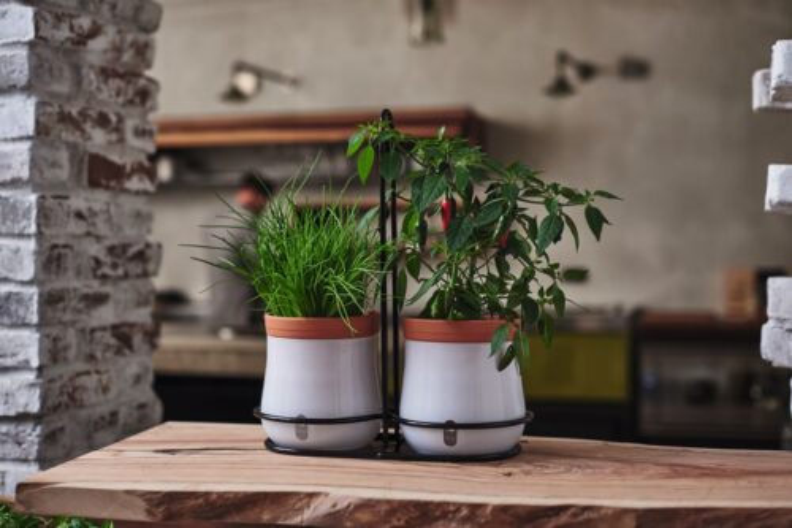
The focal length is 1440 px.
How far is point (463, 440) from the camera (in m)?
1.38
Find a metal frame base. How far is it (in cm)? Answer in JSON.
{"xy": [390, 443], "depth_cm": 147.0}
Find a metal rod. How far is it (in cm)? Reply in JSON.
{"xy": [384, 294], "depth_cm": 143.4}
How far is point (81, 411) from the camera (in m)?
1.63
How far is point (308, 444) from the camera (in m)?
1.41
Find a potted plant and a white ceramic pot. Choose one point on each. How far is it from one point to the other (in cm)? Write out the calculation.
Potted plant: at (471, 279), depth: about 140.2 cm
White ceramic pot: at (458, 387), depth: about 137.5 cm
Difference across the image: about 10.4 cm
Depth difference = 140.2 - 137.5 = 2.7 cm
Distance = sqrt(difference across the image^2 + depth difference^2) = sqrt(10.4^2 + 2.7^2) = 10.7 cm
